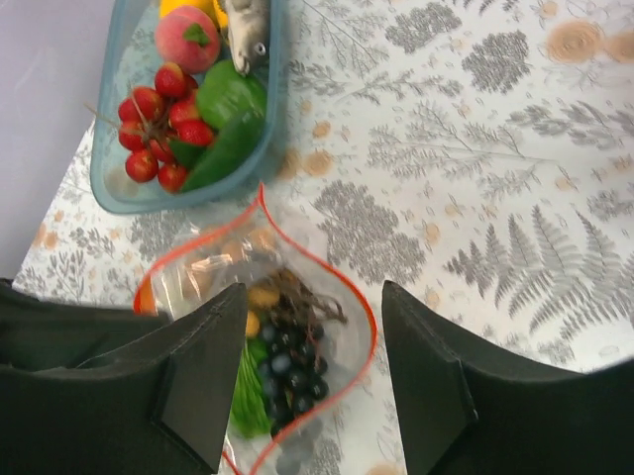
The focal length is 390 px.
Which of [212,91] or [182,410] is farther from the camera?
[212,91]

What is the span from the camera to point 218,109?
0.40 m

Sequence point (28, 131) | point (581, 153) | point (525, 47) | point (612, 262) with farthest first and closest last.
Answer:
point (28, 131) > point (525, 47) > point (581, 153) > point (612, 262)

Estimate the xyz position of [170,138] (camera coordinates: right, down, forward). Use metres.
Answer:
(-0.154, -0.110, 0.408)

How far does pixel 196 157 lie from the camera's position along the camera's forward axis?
0.41m

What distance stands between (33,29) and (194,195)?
41.1 cm

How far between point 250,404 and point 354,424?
9.5 cm

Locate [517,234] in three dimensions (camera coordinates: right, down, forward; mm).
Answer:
(164, -6, 317)

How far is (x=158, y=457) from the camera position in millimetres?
71

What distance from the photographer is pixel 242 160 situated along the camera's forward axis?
359 millimetres

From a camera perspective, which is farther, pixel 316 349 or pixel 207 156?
pixel 207 156

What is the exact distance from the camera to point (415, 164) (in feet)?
1.20

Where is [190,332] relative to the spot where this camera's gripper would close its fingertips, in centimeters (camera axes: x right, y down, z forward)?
(-3.0, 0.3, -5.4)

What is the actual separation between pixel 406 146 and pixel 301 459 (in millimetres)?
307

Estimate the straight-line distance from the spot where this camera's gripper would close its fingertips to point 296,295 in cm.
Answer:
15.6

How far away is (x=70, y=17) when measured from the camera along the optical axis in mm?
563

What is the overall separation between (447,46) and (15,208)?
65.4 cm

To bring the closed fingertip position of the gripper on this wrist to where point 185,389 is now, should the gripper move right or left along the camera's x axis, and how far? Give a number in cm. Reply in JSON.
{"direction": "left", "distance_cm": 2.6}

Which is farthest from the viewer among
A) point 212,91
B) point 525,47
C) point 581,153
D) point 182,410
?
point 212,91

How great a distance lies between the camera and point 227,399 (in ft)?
0.39

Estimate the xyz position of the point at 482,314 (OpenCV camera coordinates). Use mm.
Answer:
(135, 59, 315)

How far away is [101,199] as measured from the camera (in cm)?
42.6

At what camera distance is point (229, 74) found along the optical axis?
0.39 m

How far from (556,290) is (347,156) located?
222 millimetres

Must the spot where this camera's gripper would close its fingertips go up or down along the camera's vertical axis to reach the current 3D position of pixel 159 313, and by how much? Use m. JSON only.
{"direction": "down", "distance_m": 0.024}

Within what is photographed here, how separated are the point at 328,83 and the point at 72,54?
0.43m
